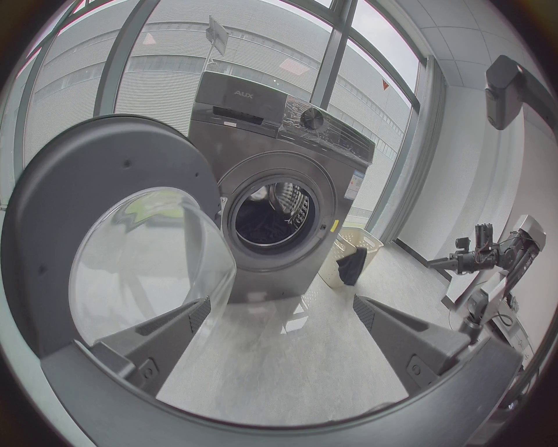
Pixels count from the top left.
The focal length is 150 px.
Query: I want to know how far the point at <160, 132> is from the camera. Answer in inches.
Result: Its depth is about 5.1 in.
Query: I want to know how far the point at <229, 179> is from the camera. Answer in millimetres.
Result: 381 mm, roughly.
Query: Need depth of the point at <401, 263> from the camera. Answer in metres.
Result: Looks like 1.523 m.
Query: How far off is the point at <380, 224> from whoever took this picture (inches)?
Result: I'd estimate 70.3 in.
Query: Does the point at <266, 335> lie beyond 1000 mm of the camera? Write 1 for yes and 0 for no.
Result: 0
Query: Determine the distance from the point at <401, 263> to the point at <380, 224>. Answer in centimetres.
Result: Straight line: 57.7 cm.
